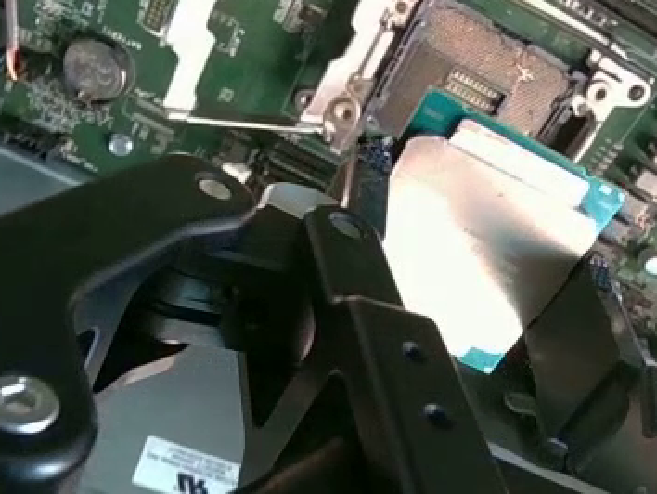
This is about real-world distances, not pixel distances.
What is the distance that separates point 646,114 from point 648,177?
0.021 metres

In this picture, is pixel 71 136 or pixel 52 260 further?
pixel 71 136

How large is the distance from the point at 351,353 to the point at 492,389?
21.7 centimetres

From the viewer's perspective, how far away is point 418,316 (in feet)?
0.306

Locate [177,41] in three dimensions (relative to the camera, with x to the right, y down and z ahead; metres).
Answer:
(-0.038, -0.052, 0.196)

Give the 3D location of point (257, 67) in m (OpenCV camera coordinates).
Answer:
(-0.023, -0.059, 0.250)

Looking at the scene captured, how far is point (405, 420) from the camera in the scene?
7.5 centimetres

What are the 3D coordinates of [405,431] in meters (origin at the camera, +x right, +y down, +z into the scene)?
(0.008, 0.019, 0.073)

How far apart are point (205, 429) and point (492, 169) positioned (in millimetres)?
118

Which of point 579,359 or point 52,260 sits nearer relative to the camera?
point 52,260

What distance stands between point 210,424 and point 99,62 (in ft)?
0.405

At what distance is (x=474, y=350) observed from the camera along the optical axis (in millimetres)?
161

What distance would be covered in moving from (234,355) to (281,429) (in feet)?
0.470

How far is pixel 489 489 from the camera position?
70 millimetres

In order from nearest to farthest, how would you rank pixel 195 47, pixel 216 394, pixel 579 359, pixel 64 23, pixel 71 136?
pixel 579 359
pixel 195 47
pixel 216 394
pixel 64 23
pixel 71 136

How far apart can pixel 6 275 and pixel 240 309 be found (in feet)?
0.122

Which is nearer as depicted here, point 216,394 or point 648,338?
point 216,394

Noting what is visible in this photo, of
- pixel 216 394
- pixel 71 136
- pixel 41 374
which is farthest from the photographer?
pixel 71 136

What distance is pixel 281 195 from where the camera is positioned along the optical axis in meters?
0.125

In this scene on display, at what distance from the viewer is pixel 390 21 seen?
9.06 inches

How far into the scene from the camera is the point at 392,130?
0.252 meters

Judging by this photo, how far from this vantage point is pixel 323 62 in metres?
0.246

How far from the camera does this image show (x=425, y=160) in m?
0.139
